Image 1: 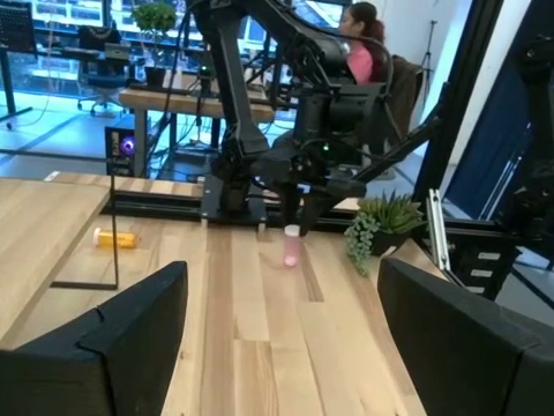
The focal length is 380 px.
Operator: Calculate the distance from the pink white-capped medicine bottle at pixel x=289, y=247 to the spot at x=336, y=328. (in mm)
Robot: Around 152mm.
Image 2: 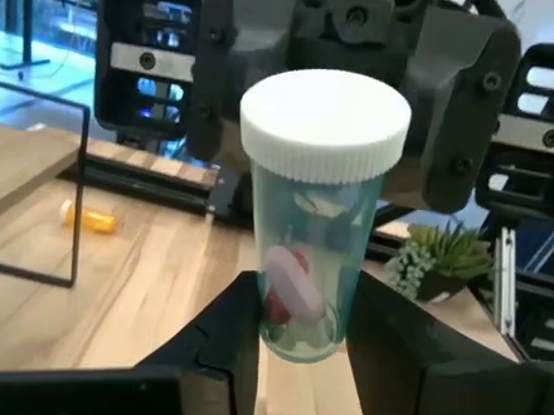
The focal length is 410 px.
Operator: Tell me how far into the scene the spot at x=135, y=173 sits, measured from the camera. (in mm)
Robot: Around 620mm.
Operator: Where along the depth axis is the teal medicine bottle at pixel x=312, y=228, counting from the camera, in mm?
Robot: Around 64mm.
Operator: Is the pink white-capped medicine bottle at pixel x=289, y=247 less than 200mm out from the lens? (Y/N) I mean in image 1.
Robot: N.
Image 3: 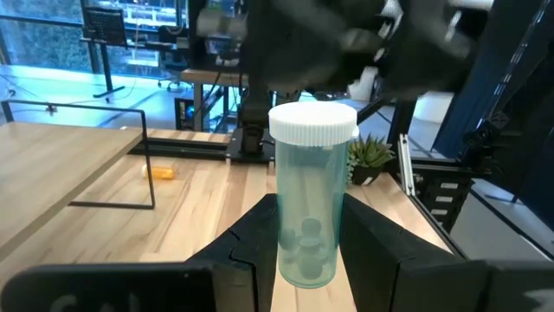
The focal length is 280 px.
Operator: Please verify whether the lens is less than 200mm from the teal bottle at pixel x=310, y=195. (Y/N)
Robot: Y.
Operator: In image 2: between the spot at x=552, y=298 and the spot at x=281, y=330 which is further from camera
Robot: The spot at x=552, y=298.
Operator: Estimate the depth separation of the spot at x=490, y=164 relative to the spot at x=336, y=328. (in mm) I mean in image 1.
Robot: Around 2601mm.
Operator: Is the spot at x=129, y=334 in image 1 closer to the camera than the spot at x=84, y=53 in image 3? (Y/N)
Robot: Y.
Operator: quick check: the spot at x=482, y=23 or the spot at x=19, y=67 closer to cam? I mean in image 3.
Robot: The spot at x=482, y=23.
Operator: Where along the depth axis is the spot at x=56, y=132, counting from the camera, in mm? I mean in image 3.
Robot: Around 415mm.
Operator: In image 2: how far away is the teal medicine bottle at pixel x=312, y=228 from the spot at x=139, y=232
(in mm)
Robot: Around 483mm.
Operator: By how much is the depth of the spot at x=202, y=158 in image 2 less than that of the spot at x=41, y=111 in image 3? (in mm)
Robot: 2904mm.
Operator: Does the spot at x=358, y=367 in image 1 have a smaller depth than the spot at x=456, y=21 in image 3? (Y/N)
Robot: N.
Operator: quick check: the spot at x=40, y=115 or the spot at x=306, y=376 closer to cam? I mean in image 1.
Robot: The spot at x=306, y=376.
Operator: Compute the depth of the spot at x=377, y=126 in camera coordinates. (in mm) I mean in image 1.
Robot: Around 503mm.
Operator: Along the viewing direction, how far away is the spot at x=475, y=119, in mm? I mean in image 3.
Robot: Around 2735mm.
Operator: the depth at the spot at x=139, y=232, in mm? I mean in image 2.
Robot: Around 511mm.
